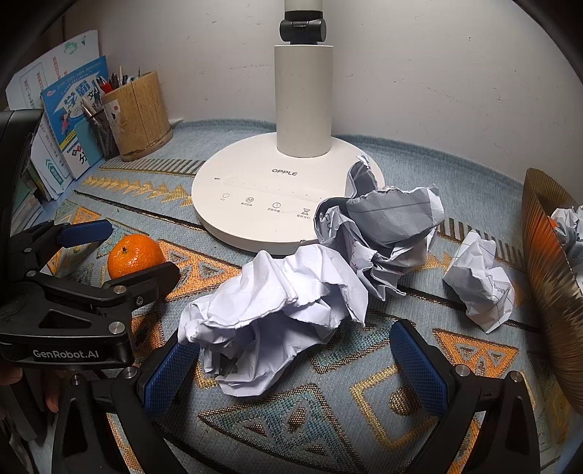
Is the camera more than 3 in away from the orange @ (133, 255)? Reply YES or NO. YES.
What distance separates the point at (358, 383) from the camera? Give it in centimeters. Around 9.8 cm.
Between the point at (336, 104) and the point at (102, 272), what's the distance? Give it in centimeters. Around 28.7 cm.
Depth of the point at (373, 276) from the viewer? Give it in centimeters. Around 9.2 cm.
